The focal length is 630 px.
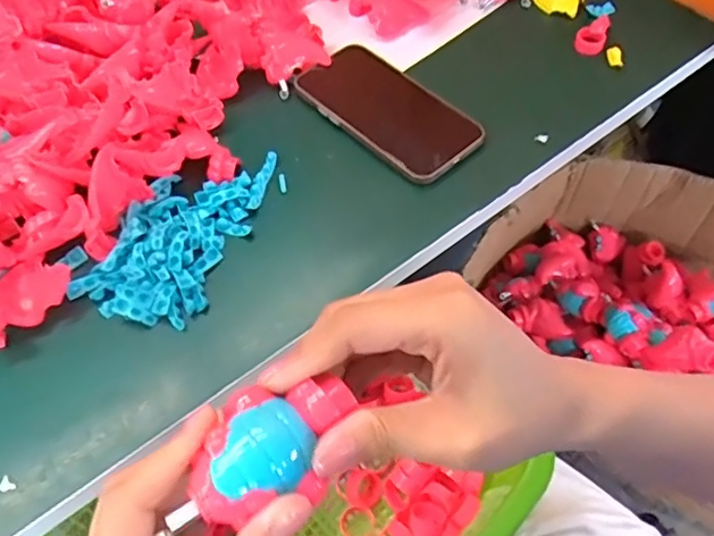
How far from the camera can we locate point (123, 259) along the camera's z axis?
0.439m

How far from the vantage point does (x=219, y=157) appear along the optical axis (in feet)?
1.599

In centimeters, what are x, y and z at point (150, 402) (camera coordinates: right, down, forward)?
(-13.0, 8.5, 39.7)

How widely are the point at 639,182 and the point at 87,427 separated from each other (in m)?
0.722

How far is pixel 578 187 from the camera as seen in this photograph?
856 mm

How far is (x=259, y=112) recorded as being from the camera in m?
0.535

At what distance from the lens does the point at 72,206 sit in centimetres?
44.2

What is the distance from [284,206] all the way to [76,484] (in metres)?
0.234

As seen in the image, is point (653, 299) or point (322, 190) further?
point (653, 299)

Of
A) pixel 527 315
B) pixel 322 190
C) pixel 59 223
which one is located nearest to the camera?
pixel 59 223

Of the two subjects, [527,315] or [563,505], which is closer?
[563,505]

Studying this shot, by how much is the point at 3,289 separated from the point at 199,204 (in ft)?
0.471

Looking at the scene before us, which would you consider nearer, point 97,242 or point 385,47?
point 97,242

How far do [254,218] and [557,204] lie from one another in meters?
0.550

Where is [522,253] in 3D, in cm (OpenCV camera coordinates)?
(23.0, -2.0, 87.6)

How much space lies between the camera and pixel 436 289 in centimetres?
23.5

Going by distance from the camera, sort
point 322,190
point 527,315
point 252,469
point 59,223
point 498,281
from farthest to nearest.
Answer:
point 498,281 > point 527,315 > point 322,190 > point 59,223 > point 252,469

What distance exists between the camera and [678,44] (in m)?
0.567

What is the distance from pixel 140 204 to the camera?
47.2 centimetres

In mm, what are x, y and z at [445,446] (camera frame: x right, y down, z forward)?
(32, 64, 226)

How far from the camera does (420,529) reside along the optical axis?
0.452 meters

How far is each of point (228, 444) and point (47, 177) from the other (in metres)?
0.316

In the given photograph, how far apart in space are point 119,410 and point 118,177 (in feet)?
0.550
